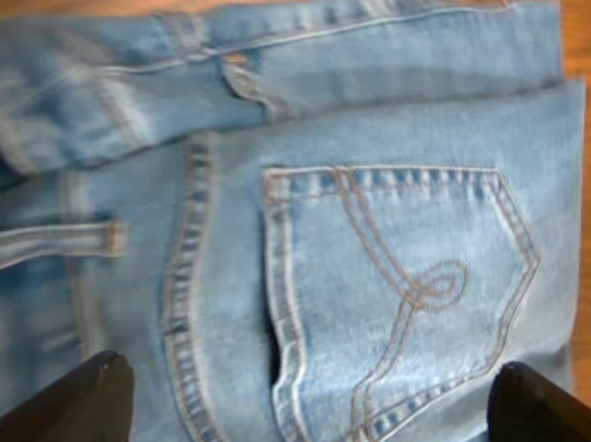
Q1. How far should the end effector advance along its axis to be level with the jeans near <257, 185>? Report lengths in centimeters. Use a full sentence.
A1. Measured along the approach axis, the fingertips are short of the jeans near <257, 185> by 12.8 cm.

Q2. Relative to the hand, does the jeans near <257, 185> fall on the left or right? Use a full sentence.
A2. The side of the gripper that the jeans near <257, 185> is on is the left.

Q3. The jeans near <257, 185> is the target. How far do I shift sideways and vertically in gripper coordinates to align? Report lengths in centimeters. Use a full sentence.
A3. To center the jeans near <257, 185> on the tool axis, the gripper moves 2.2 cm to the left and 2.6 cm down.

